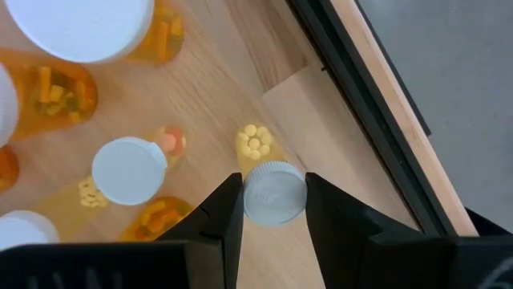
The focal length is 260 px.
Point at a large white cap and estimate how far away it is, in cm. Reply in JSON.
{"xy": [275, 185], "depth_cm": 9.5}
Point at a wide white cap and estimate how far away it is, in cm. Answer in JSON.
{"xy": [88, 31], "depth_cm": 8.4}
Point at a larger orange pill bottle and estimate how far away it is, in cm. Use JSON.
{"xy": [49, 99], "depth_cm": 13.7}
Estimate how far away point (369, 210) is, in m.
0.072
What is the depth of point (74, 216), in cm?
16.6
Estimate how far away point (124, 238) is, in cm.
16.8
